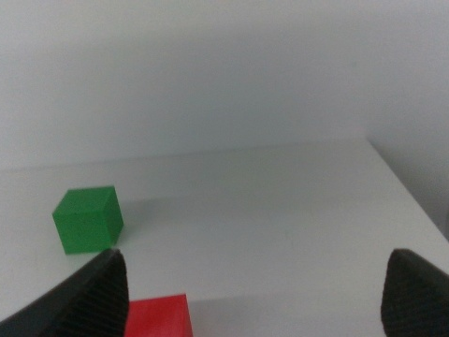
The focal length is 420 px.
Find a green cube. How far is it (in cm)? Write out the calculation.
Location: (88, 220)
Edge pixels: (56, 227), (120, 211)
Span in pixels = √((120 - 56)² + (227 - 211)²) = 66 px
Actual span ≈ 6.9 cm
Distance from the camera = focal length × actual span / span in pixels = 420 × 6.9 / 66 = 43.9 cm
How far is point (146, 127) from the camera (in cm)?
62.8
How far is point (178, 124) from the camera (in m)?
0.628
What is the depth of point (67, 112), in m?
0.614
